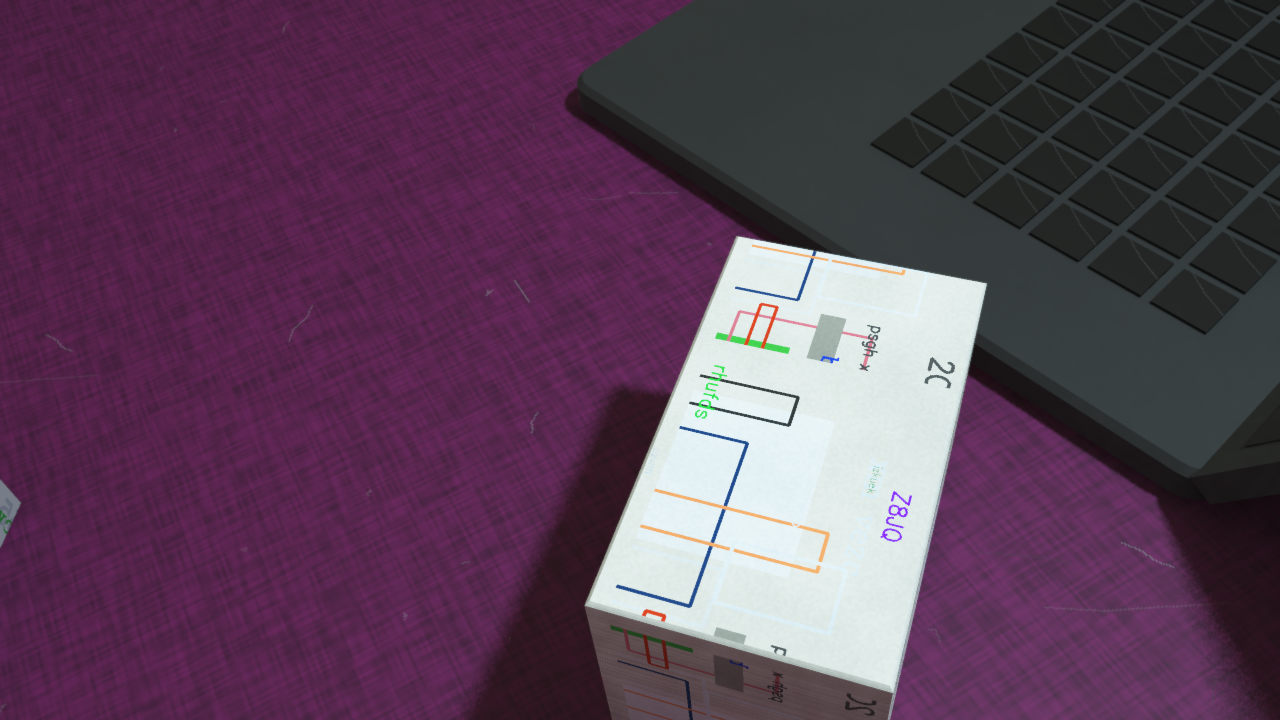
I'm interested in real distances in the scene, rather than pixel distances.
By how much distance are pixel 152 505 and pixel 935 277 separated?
20.9 cm

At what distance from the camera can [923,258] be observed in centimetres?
33.5

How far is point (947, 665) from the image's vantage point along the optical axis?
0.272m

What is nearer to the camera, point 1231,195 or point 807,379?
point 807,379

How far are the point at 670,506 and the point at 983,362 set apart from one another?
0.127 meters

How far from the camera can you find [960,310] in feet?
0.832

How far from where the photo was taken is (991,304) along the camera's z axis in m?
0.323

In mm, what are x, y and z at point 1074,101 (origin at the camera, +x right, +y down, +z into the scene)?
(134, -80, 371)

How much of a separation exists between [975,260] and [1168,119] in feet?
0.278

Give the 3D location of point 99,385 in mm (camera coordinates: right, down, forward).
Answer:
(-155, 7, 345)

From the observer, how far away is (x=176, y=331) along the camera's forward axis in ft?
1.169

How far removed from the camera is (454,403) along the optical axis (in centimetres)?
33.1

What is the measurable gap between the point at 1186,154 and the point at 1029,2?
0.279ft

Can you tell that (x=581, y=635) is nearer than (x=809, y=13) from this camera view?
Yes

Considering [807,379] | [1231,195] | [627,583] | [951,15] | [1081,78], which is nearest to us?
[627,583]

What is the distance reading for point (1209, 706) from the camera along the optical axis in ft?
0.858

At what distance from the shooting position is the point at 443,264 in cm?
36.5
